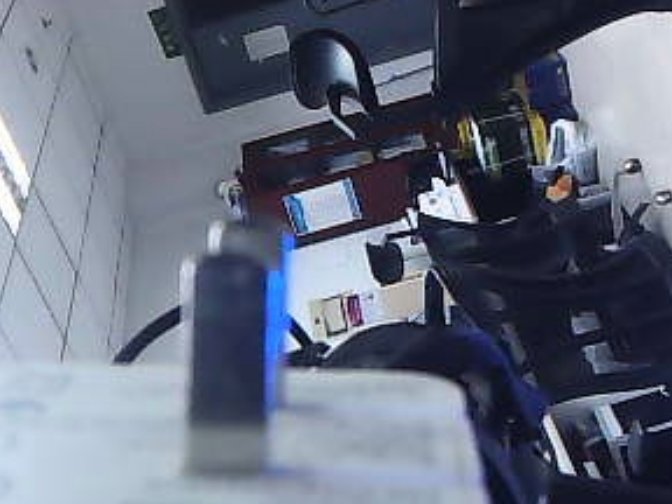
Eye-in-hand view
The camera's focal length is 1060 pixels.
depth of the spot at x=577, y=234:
15.4 feet.
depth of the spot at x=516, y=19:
6.0 feet.
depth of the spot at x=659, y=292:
11.0 feet.
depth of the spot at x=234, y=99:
21.9 feet.
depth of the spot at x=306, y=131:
22.2 feet.
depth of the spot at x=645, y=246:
11.5 feet.
